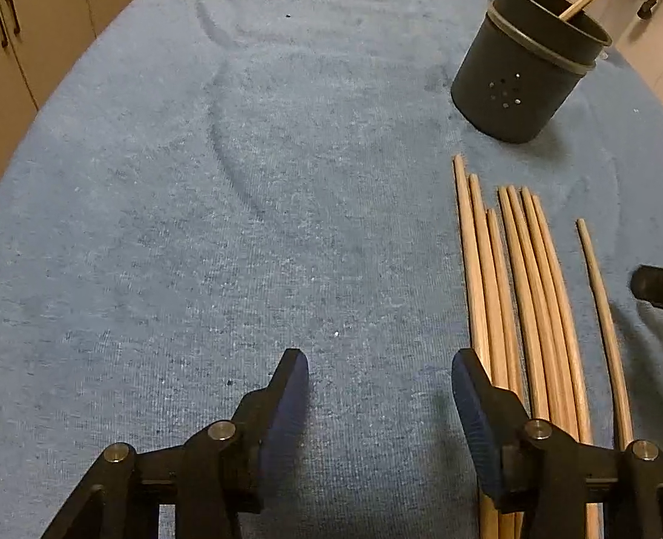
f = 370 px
What's the range from the camera to the blue-towelled worktop at (x=262, y=197) in cm? Return JSON.

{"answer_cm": 17.8}

How far back from the lens is the dark utensil holder at (x=526, y=67) in cm? Return JSON.

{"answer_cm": 17.1}

So how far is the dark utensil holder at (x=526, y=67) from the blue-towelled worktop at (x=262, y=197) in cm? Return JSON.

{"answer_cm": 16.6}

camera-to-surface at (x=528, y=104) minus camera-to-surface at (x=229, y=375) in cm? Return JSON.

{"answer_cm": 5.4}

Of the surface at (x=381, y=377) and the surface at (x=481, y=91), is the latter farther from the camera? Return JSON.

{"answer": true}

Would you say the surface at (x=204, y=320) or the surface at (x=513, y=102) is farther from the camera? Return JSON.

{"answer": "surface at (x=513, y=102)"}

Has the surface at (x=430, y=48) got more than 10 cm of space between it and the camera? Return JSON.

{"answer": true}

